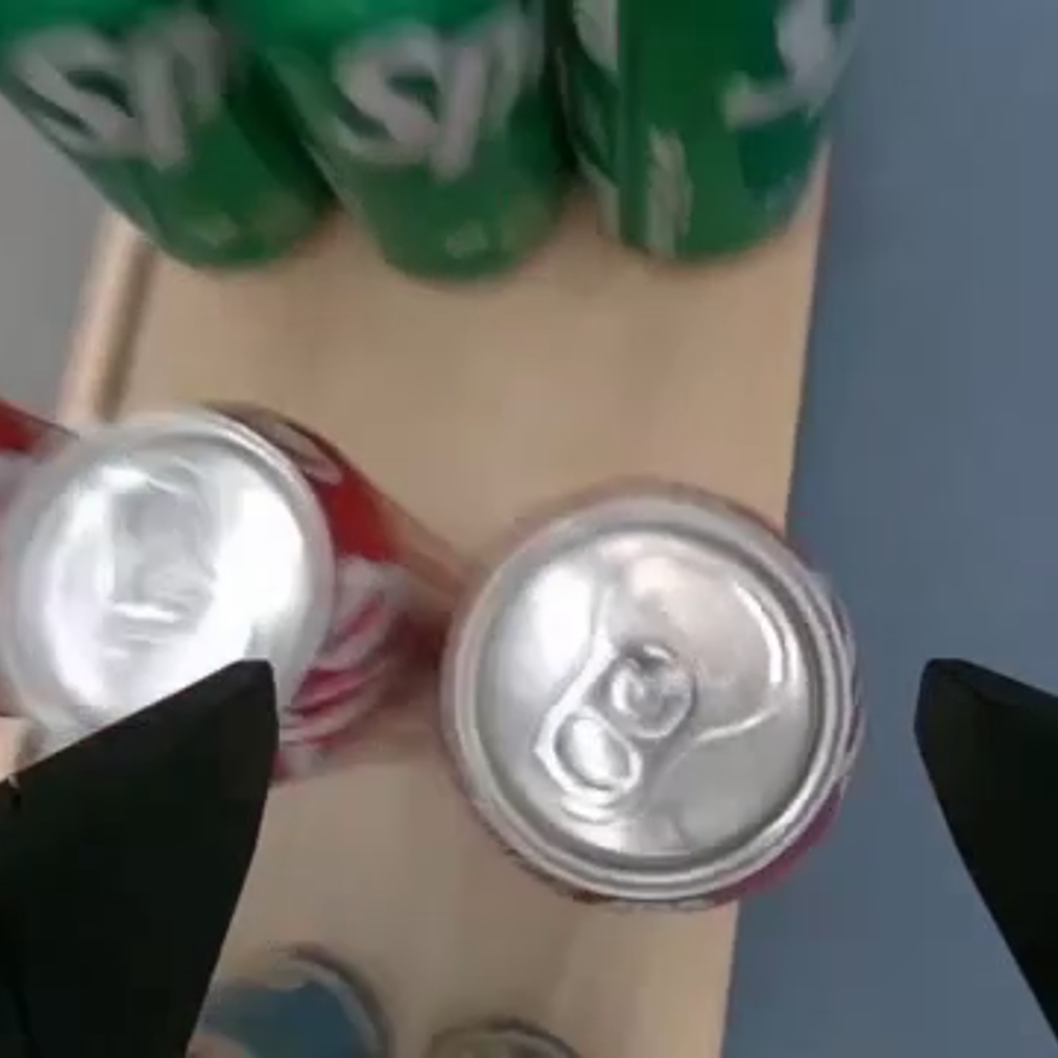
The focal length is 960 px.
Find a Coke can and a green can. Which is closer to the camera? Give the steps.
Coke can: at (650, 671), depth ≈ 12.1 cm
Green can: at (695, 74), depth ≈ 18.1 cm
Comparison: 12.1 < 18.1
Answer: Coke can
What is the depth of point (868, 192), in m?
0.30
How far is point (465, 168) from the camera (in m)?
0.21
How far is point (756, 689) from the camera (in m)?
0.12
